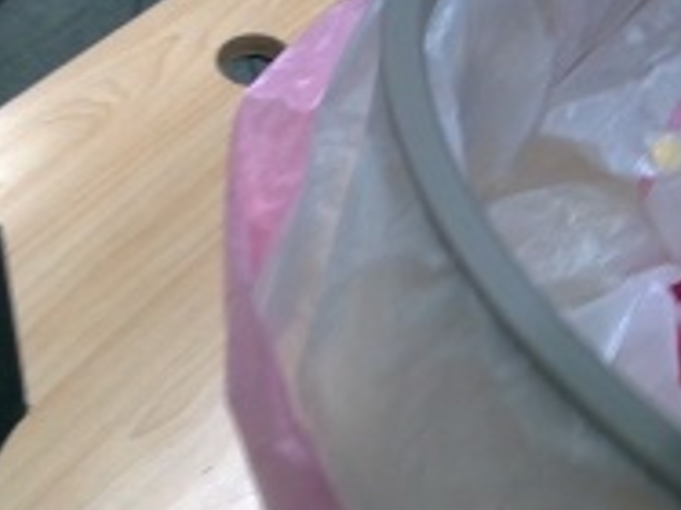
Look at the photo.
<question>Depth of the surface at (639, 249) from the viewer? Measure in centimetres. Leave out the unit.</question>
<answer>23.9</answer>
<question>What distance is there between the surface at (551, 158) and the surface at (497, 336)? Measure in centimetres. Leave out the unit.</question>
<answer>13.8</answer>
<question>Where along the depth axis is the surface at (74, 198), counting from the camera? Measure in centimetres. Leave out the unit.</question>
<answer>44.0</answer>
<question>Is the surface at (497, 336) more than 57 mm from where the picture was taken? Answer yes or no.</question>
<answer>Yes.</answer>
